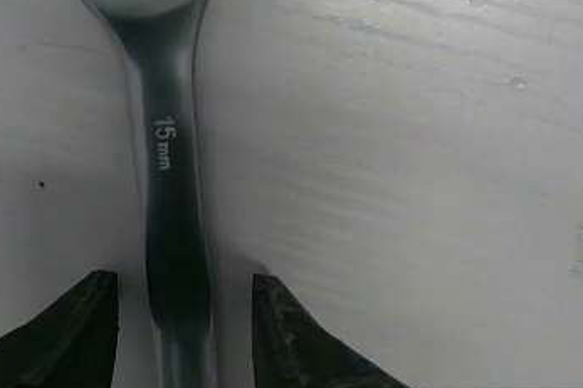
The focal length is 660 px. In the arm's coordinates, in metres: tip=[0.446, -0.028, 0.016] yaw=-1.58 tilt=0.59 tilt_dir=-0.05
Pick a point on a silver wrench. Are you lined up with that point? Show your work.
Silver wrench: pixel (168, 123)
Going straight down, the gripper lands at: (182, 287)
Offset right in the picture ≈ -0.001 m
Offset up in the picture ≈ 0.039 m
Picture right, in the arm's axes = (cos(yaw), sin(yaw)) = (cos(-1.58), sin(-1.58)) = (-0.009, -1.000)
Picture up, in the arm's axes = (-sin(yaw), cos(yaw)) = (1.000, -0.009)
Move = offset right · picture right + offset up · picture up = -0.001 · (-0.009, -1.000) + 0.039 · (1.000, -0.009) = (0.039, 0.001) m
Goal = tip + move = (0.446, -0.028) + (0.039, 0.001) = (0.485, -0.027) m
Length of the move = √(0.039² + 0.001²) = 0.039 m
Lined up (within 0.02 m)? 0.039 ≥ 0.02, so no
